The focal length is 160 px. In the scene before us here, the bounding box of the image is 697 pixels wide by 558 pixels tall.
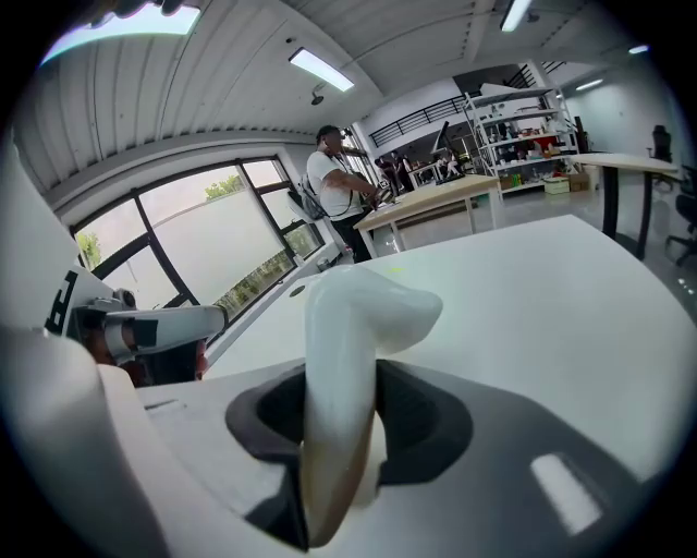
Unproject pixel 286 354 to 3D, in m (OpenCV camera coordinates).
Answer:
(-0.103, 0.126, 0.248)

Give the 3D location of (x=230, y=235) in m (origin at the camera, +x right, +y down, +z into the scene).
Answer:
(-1.733, -0.623, 2.047)

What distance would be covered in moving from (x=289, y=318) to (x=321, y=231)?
3215mm

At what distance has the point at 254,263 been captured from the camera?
2.323 meters

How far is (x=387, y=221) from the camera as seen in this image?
1053 mm

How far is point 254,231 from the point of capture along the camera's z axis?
2.357 m

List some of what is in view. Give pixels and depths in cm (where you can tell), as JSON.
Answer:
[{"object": "wooden workbench", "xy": [437, 202], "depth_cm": 84.9}, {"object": "person", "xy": [339, 180], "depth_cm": 111.1}, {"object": "white soap dish", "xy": [345, 317]}]

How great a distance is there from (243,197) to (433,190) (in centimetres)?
269.8

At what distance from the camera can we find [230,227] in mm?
2051

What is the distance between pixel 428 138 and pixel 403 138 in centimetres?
93.0

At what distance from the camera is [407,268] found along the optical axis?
0.300 metres

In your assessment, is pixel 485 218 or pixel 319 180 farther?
pixel 485 218

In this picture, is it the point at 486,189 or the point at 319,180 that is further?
the point at 319,180

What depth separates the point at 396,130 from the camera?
4.628 metres

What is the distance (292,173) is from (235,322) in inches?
112.61

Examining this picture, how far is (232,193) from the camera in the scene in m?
2.069

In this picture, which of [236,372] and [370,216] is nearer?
[236,372]

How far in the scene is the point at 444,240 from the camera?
1.928 meters
